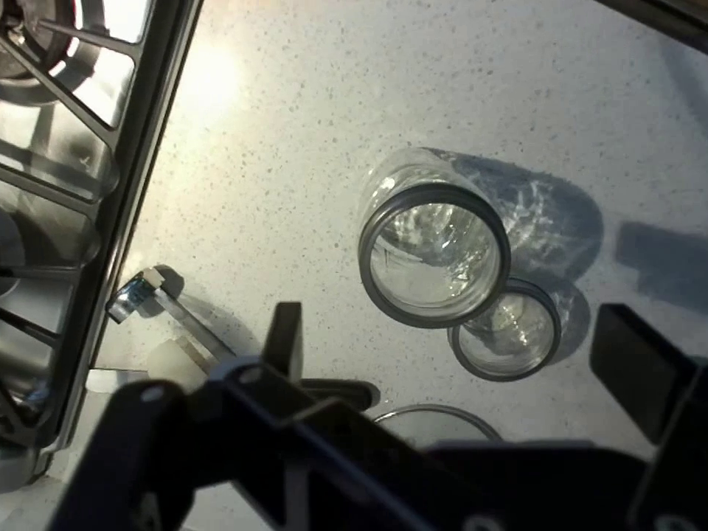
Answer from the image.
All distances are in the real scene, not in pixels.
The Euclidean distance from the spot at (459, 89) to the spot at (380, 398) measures twelve inches.
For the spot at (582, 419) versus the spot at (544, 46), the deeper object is the spot at (582, 419).
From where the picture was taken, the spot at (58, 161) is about twenty inches away.
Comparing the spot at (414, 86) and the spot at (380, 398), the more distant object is the spot at (380, 398).
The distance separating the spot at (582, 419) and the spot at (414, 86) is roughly fourteen inches.
